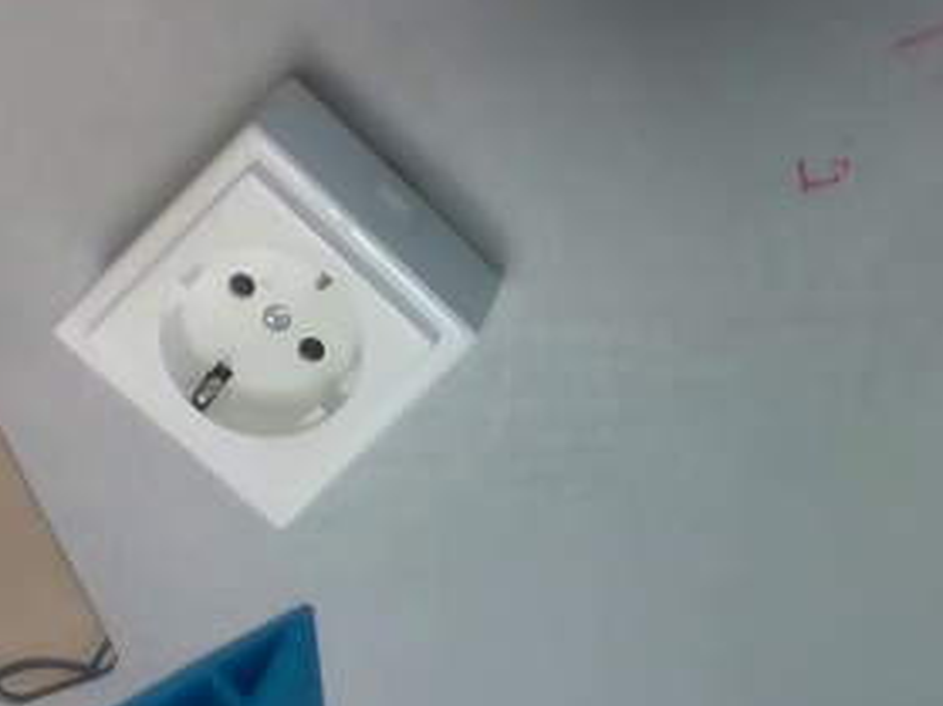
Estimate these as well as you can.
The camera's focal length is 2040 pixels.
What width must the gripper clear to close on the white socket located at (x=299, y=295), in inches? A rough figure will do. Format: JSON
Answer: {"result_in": 2}
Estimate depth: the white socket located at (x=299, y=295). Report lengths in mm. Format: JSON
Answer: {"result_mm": 335}
